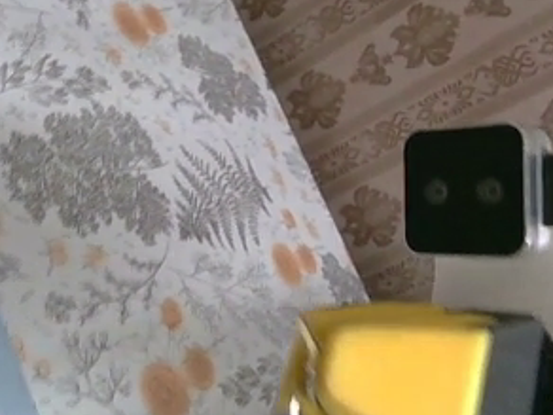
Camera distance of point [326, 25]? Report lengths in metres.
Point [326, 25] sits about 0.80 metres away.
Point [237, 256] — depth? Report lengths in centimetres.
Its depth is about 57 centimetres.
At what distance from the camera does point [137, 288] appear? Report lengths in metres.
Around 0.46 metres.
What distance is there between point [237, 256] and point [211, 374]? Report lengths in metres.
Somewhere around 0.12 metres.
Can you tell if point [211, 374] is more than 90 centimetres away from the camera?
No.
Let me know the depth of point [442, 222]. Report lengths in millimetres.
Approximately 238 millimetres.
